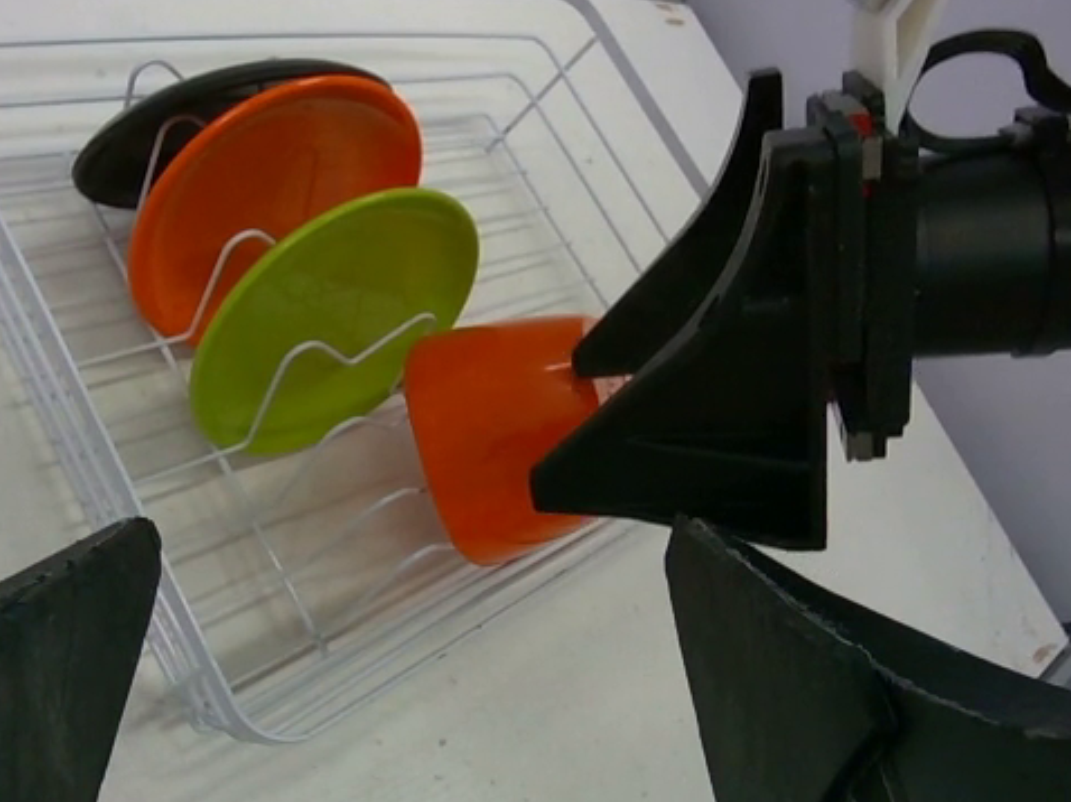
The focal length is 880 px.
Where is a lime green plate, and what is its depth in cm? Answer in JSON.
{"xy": [384, 258], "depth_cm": 36.3}
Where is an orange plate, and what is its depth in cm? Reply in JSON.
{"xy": [314, 144], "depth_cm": 37.0}
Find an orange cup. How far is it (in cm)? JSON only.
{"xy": [494, 390], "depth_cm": 36.0}
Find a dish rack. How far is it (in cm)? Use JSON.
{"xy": [314, 583], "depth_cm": 41.0}
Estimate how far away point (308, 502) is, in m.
0.426
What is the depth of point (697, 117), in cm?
79.6
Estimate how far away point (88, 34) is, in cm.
47.5
